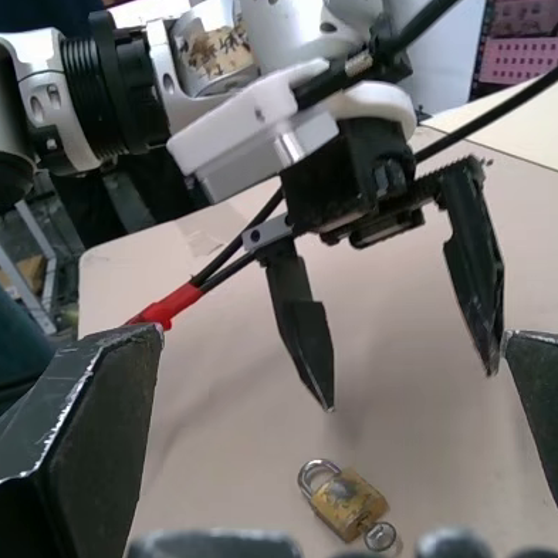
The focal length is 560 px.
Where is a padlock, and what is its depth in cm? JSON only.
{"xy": [345, 500], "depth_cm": 21.6}
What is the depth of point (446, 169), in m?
0.20
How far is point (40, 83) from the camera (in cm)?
22.9
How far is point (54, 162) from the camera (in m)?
0.25
